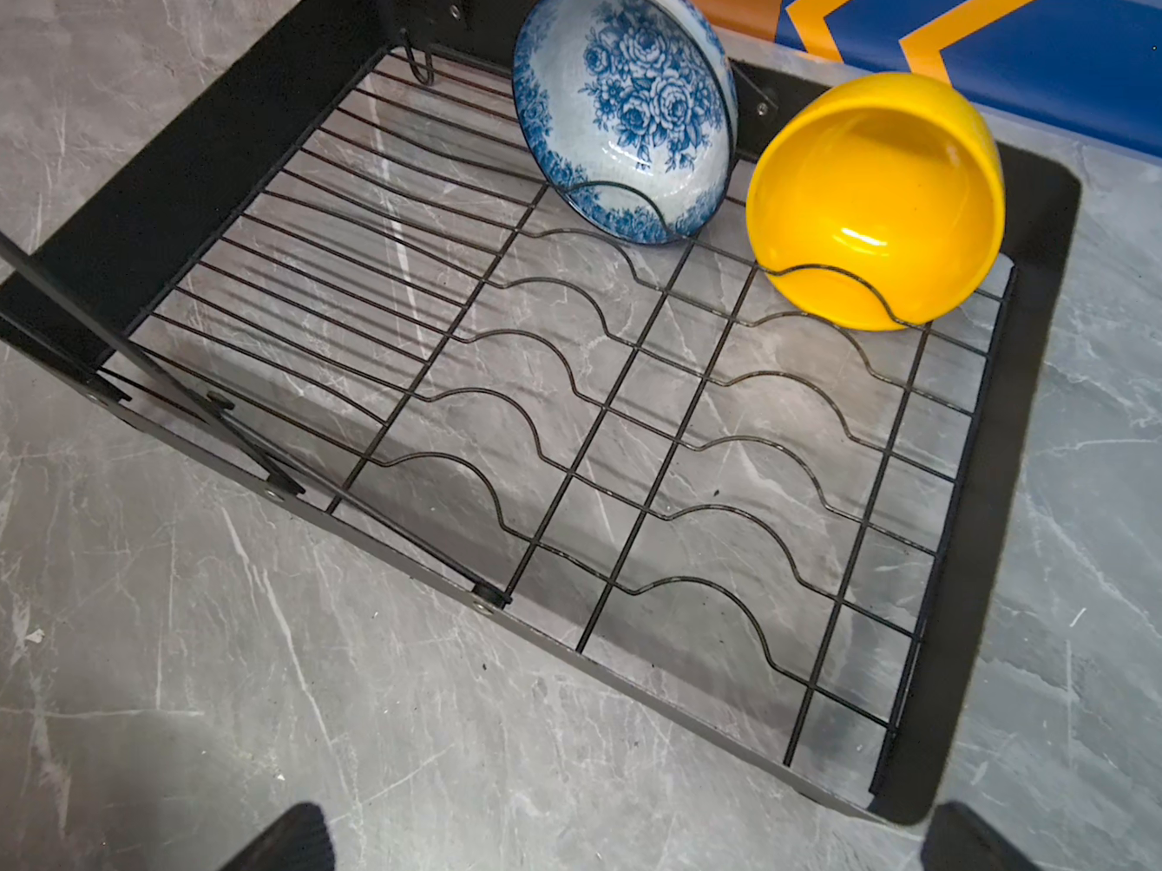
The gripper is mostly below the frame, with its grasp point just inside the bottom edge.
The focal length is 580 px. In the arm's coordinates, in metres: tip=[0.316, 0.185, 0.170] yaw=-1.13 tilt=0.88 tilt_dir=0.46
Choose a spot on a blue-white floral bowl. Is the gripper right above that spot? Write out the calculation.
Blue-white floral bowl: at (625, 94)
Going straight down, the gripper lands at: (641, 793)
Error right in the image ~ -0.005 m
Error up in the image ~ 0.323 m
Image right, in the arm's axes = (cos(yaw), sin(yaw)) = (cos(-1.13), sin(-1.13)) = (0.427, -0.904)
Image up, in the arm's axes = (-sin(yaw), cos(yaw)) = (0.904, 0.427)
Move = error right * image right + error up * image up = -0.005 * (0.427, -0.904) + 0.323 * (0.904, 0.427) = (0.290, 0.142) m
Target = tip + move = (0.316, 0.185) + (0.290, 0.142) = (0.606, 0.327) m
Distance to move = sqrt(0.290**2 + 0.142**2) = 0.323 m
Lined up (within 0.02 m)? 0.323 >= 0.02, so no
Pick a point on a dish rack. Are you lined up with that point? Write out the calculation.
Dish rack: at (705, 485)
Going straight down, the gripper lands at: (641, 793)
Error right in the image ~ 0.034 m
Error up in the image ~ 0.128 m
Image right, in the arm's axes = (cos(yaw), sin(yaw)) = (cos(-1.13), sin(-1.13)) = (0.427, -0.904)
Image up, in the arm's axes = (-sin(yaw), cos(yaw)) = (0.904, 0.427)
Move = error right * image right + error up * image up = 0.034 * (0.427, -0.904) + 0.128 * (0.904, 0.427) = (0.130, 0.024) m
Target = tip + move = (0.316, 0.185) + (0.130, 0.024) = (0.446, 0.209) m
Distance to move = sqrt(0.130**2 + 0.024**2) = 0.132 m
Lined up (within 0.02 m)? 0.132 >= 0.02, so no
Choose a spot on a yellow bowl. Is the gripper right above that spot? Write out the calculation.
Yellow bowl: at (879, 178)
Going straight down, the gripper lands at: (641, 793)
Error right in the image ~ 0.118 m
Error up in the image ~ 0.252 m
Image right, in the arm's axes = (cos(yaw), sin(yaw)) = (cos(-1.13), sin(-1.13)) = (0.427, -0.904)
Image up, in the arm's axes = (-sin(yaw), cos(yaw)) = (0.904, 0.427)
Move = error right * image right + error up * image up = 0.118 * (0.427, -0.904) + 0.252 * (0.904, 0.427) = (0.278, 0.001) m
Target = tip + move = (0.316, 0.185) + (0.278, 0.001) = (0.594, 0.186) m
Distance to move = sqrt(0.278**2 + 0.001**2) = 0.278 m
Lined up (within 0.02 m)? 0.278 >= 0.02, so no
